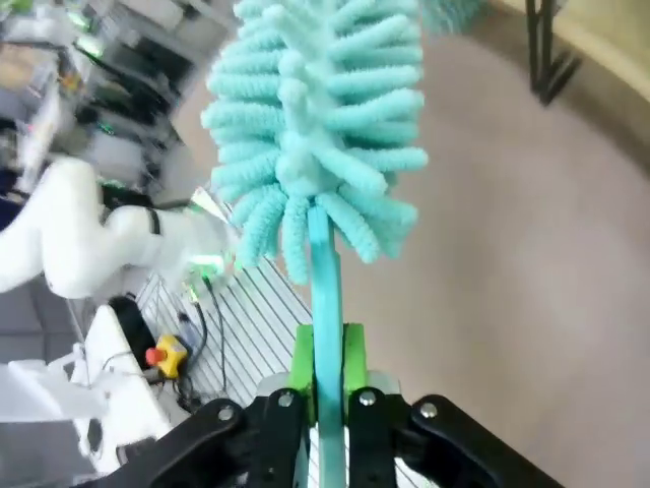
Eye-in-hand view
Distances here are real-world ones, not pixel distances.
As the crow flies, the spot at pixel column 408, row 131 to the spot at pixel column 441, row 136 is 39 centimetres.
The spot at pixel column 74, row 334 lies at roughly 275 centimetres from the camera.
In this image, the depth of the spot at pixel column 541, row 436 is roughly 35 centimetres.
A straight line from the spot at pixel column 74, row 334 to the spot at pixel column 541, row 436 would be 354 centimetres long.
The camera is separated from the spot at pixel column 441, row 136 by 45 centimetres.
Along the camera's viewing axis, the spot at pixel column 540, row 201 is 38 centimetres out.
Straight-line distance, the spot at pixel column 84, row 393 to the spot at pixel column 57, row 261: 46 centimetres.
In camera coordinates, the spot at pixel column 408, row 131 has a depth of 10 centimetres.
